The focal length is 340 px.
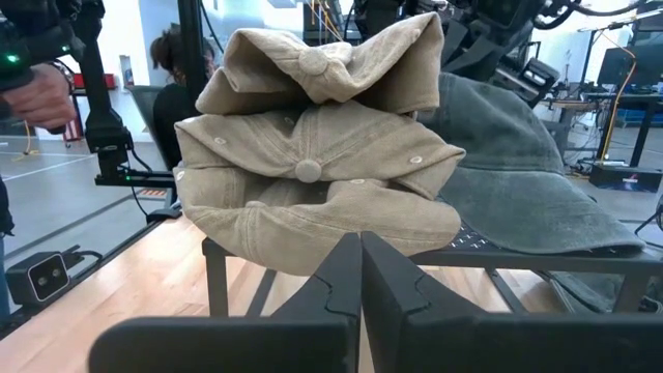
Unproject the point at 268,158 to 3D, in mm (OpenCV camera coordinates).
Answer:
(-40, -19, 214)

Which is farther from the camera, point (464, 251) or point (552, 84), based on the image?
point (552, 84)

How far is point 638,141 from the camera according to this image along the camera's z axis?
3.500 metres

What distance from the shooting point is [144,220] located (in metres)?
0.661

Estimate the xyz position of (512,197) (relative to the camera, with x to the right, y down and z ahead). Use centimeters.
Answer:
(14.3, 0.7, 26.4)

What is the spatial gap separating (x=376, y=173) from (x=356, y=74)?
0.062 meters

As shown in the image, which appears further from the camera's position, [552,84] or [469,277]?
[469,277]

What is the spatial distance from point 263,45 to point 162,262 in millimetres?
401

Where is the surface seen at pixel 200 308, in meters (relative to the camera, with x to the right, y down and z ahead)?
(-0.150, 0.137, 0.381)

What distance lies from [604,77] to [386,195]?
4.533 metres

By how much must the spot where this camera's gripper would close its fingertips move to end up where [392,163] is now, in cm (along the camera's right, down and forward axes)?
(2.5, -3.3, 9.2)

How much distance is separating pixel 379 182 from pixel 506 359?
0.158 m

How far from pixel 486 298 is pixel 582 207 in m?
0.196

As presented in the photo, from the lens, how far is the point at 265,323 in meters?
0.035

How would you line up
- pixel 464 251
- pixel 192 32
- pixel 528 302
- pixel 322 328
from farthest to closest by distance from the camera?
pixel 192 32 > pixel 528 302 > pixel 464 251 > pixel 322 328

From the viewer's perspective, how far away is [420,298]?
65mm

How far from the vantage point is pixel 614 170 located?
10.776 ft

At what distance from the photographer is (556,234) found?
242 mm

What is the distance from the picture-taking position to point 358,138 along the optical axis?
0.203m

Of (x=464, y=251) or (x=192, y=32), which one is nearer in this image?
(x=464, y=251)

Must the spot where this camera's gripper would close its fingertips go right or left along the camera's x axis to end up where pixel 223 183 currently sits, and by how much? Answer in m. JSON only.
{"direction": "left", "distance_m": 0.077}

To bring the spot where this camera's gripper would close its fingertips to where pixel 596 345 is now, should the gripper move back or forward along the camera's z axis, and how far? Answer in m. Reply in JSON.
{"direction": "back", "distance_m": 0.073}

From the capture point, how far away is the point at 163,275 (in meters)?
0.446

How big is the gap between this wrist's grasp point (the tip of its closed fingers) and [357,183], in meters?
0.088

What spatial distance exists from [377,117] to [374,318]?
0.147 meters

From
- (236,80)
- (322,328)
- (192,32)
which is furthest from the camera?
(192,32)

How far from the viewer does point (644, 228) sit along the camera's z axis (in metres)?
2.446
